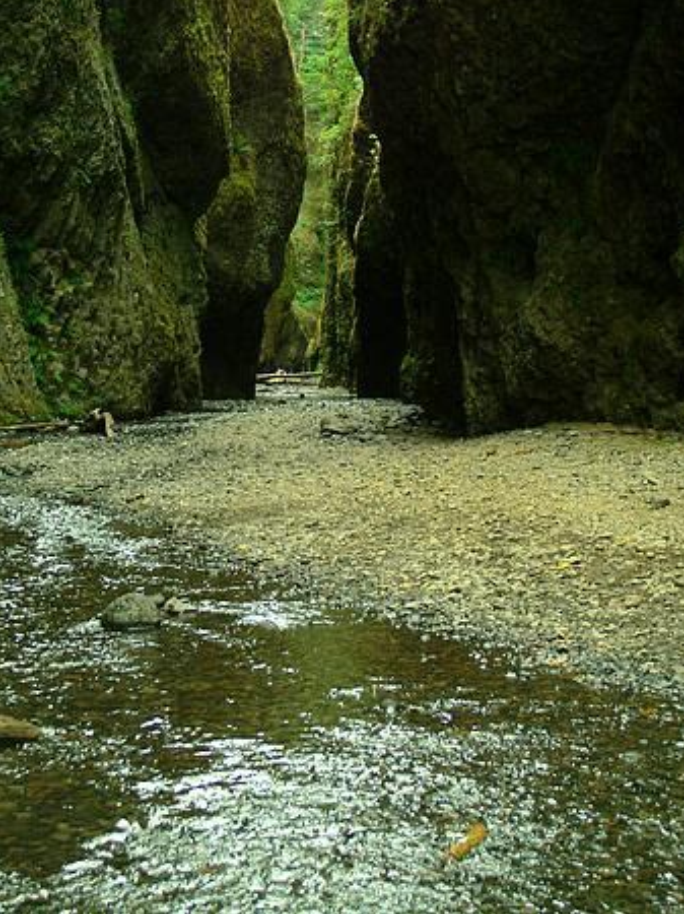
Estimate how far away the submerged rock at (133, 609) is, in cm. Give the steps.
Endpoints: (100, 615), (164, 608)
Physical size ≈ 26.6 cm
Apparent size = √((164 − 100)² + (615 − 608)²) = 64 px
Focal length ≈ 1010 px
Depth = focal length × physical size / apparent size = 1010 × 26.6 / 64 = 419.8 cm
